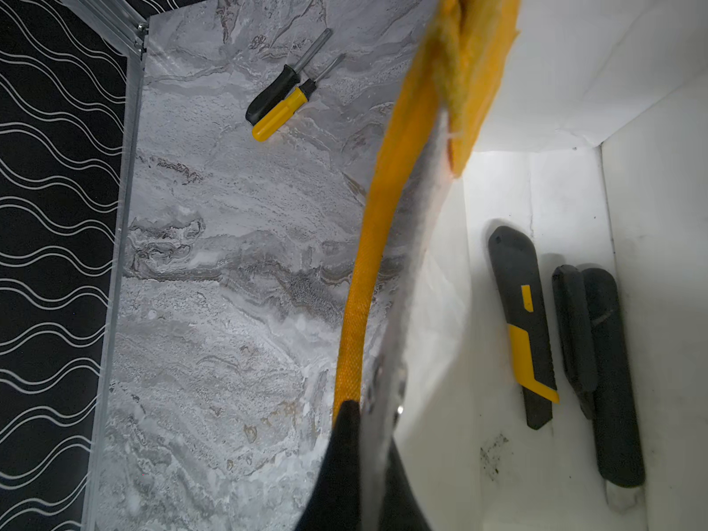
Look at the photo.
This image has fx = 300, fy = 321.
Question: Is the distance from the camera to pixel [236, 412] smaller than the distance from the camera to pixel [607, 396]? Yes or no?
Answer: no

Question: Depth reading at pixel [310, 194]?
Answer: approximately 329 mm

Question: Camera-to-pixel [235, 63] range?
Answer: approximately 384 mm

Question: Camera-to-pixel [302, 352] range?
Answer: approximately 304 mm

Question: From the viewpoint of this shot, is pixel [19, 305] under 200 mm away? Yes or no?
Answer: no

